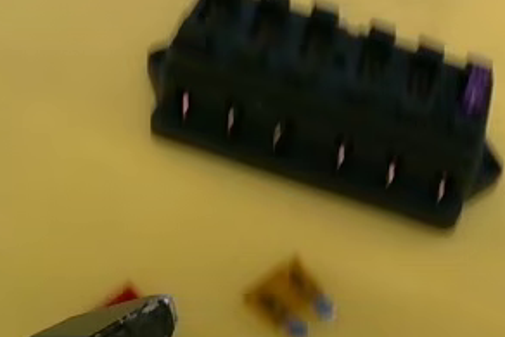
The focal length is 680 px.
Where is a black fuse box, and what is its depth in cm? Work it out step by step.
Pixel: (265, 83)
Opposite edges: (303, 180), (351, 31)
Span in the image = sqrt((351 - 303)**2 + (180 - 31)**2) = 157 px
Actual span ~ 4.5 cm
Distance from the camera = focal length * actual span / span in the image = 680 * 4.5 / 157 = 19.5 cm
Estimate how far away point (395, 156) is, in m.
0.187
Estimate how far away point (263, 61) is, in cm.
18.4
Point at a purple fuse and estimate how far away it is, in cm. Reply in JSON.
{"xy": [479, 76], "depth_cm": 19.2}
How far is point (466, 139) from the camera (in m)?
0.185
